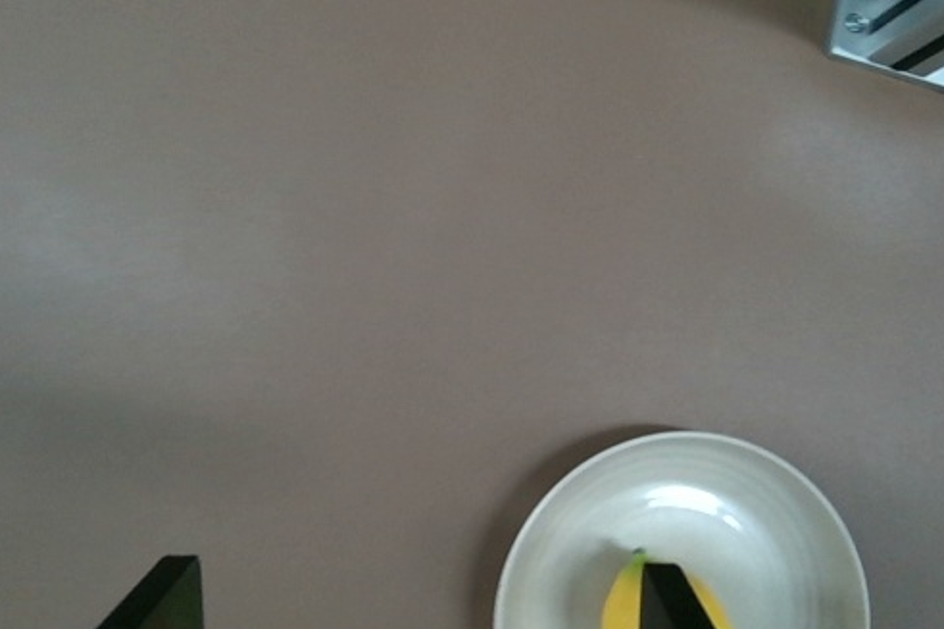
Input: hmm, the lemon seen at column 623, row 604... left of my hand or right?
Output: My answer: right.
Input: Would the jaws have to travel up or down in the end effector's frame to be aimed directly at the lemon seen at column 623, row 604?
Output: Move the gripper down.
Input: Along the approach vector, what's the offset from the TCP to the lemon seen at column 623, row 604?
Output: Estimated 19 centimeters.
